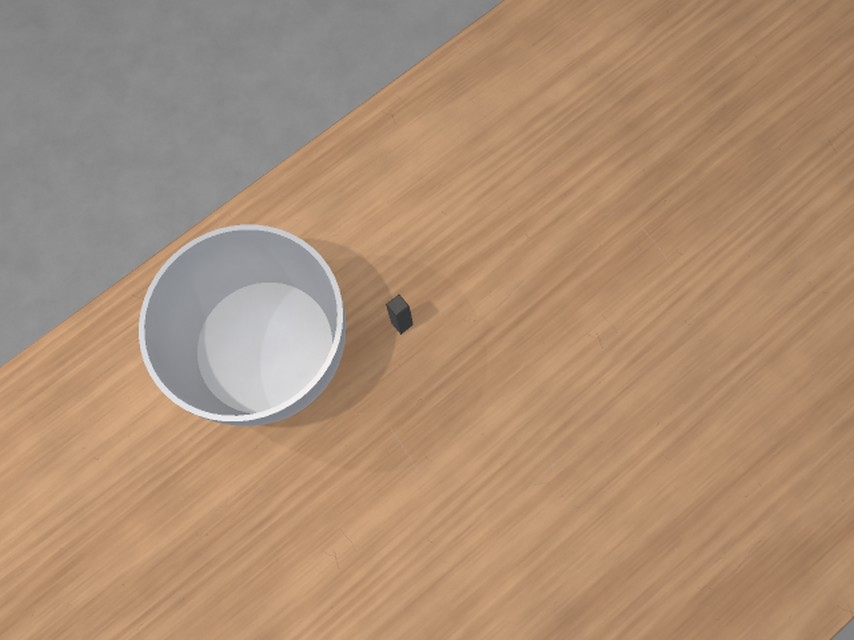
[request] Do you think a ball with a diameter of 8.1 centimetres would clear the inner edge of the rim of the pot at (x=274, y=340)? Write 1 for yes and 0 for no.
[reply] 1
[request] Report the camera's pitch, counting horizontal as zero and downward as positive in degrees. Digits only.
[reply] 73
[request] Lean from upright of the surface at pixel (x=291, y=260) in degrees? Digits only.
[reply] 12
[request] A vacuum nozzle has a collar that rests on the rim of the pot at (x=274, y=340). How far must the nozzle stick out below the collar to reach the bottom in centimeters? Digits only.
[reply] 7.8
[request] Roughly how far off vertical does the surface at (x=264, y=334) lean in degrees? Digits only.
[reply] 90
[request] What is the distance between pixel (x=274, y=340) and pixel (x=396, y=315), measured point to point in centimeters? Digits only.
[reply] 11.7
